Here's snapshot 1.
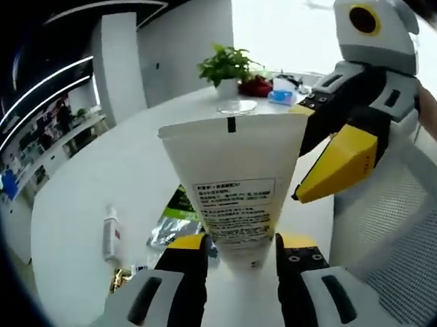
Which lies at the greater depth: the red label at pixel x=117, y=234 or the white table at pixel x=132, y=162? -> the white table
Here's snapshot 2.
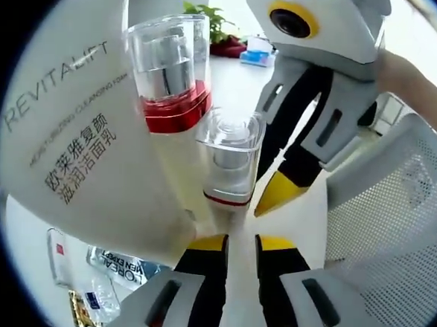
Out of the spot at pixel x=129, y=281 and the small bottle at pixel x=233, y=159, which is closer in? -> the small bottle at pixel x=233, y=159
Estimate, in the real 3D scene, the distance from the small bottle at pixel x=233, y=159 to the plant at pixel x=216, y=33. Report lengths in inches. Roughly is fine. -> approx. 36 inches
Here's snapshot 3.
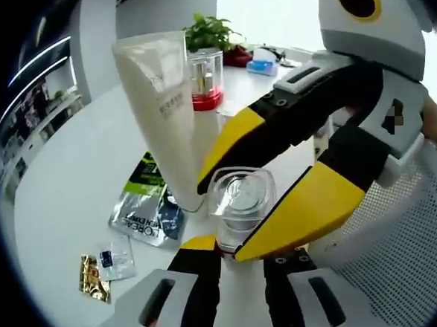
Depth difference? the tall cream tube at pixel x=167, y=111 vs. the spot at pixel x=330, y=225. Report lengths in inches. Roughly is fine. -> approx. 2 inches
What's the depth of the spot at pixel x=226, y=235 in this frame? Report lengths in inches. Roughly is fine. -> approx. 3 inches
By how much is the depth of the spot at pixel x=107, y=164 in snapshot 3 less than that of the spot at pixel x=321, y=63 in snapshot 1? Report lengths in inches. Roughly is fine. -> 46 inches
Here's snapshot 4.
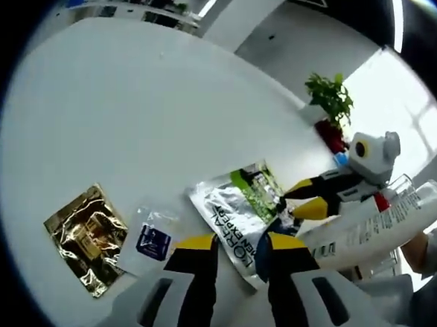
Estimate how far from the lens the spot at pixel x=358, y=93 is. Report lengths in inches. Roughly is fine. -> approx. 53 inches
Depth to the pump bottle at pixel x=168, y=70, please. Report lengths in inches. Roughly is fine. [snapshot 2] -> approx. 2 inches
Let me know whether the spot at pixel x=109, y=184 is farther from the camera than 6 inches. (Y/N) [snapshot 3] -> Y
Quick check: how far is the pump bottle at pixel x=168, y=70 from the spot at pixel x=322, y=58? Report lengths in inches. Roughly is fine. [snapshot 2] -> approx. 3 inches
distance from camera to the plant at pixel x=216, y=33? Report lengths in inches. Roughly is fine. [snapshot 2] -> approx. 26 inches
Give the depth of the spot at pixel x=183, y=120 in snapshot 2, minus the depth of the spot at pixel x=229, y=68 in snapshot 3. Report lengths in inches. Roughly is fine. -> -28 inches
